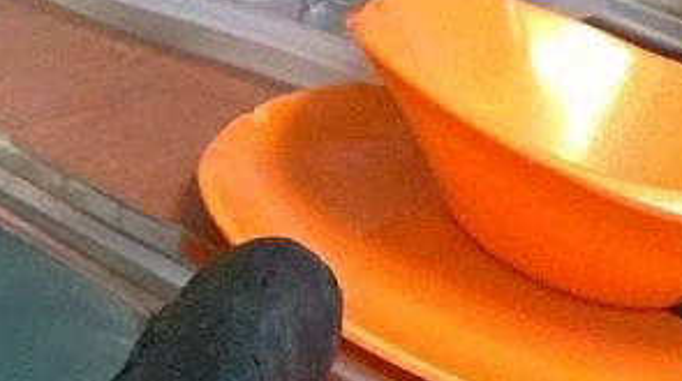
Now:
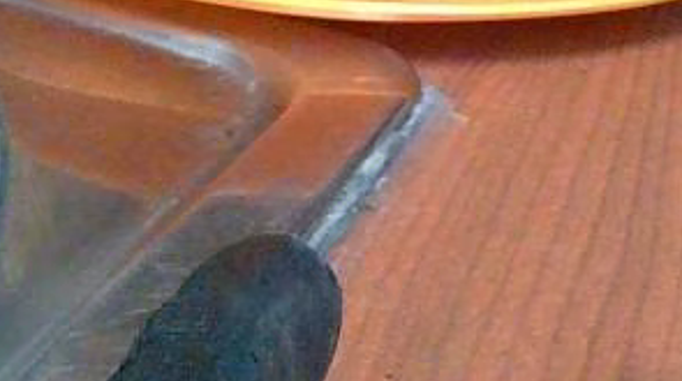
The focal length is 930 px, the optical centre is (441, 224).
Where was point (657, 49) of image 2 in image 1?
out of view
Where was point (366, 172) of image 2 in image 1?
out of view
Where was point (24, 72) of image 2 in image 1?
out of view
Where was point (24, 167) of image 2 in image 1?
out of view
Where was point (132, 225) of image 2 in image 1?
out of view
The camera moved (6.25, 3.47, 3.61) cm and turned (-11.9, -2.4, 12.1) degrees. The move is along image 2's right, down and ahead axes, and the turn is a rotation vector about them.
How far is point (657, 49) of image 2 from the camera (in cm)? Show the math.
Match in image 1: out of view, so can't triangulate
Estimated depth ≈ 21.2 cm
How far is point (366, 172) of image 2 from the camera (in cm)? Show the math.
Match in image 1: out of view, so can't triangulate
Estimated depth ≈ 15.6 cm
